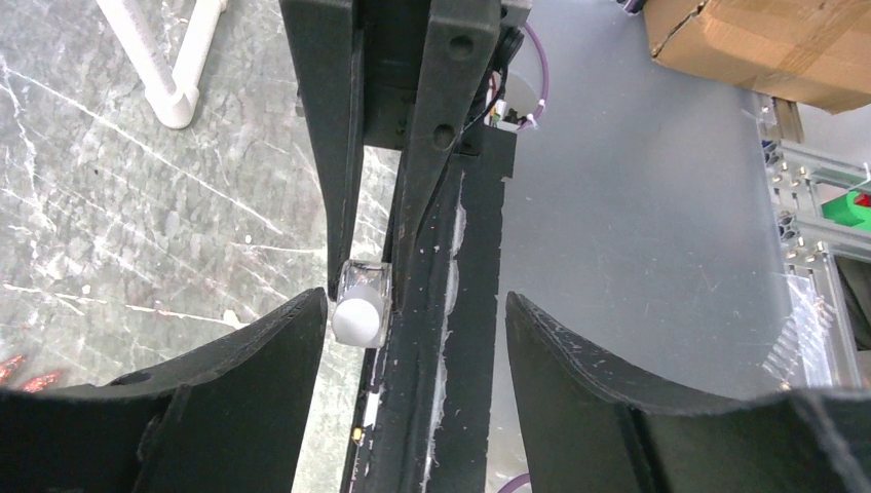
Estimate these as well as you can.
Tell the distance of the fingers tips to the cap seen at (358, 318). It measures 2.5 cm.
